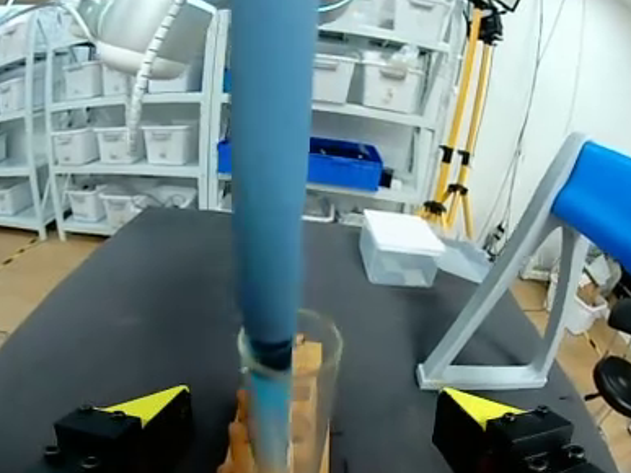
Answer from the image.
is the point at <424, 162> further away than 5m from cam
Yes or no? No.
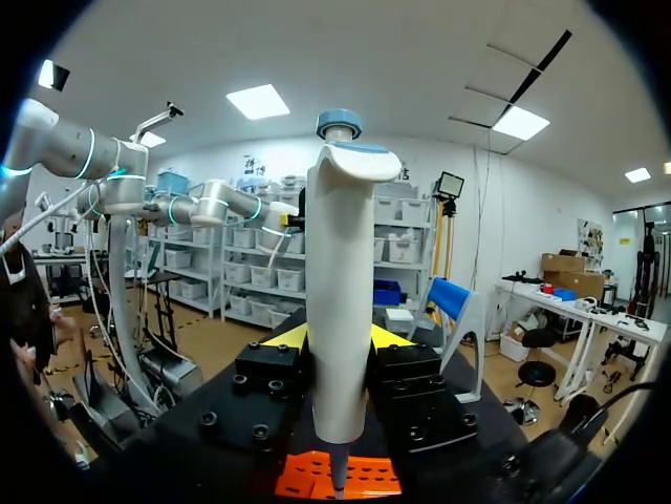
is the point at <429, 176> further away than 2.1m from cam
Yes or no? Yes.
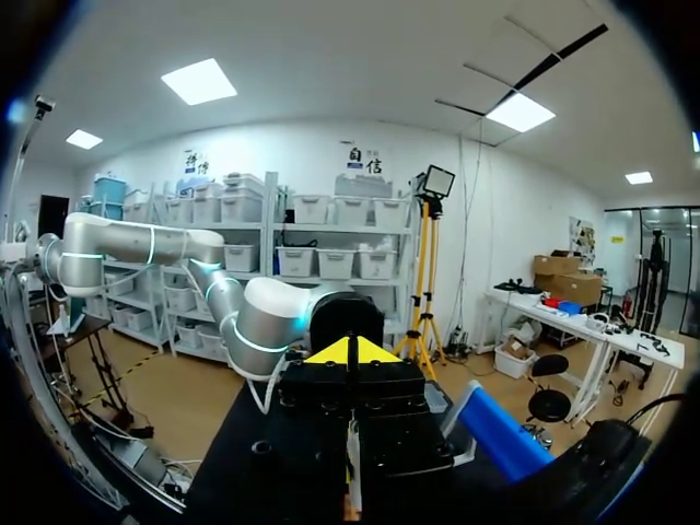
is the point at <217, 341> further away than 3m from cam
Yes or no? No.
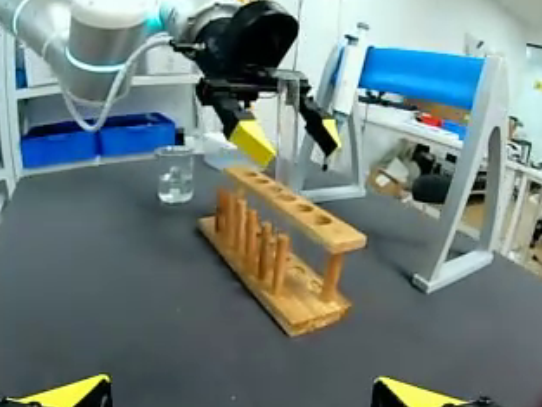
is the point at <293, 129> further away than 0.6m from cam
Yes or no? No.
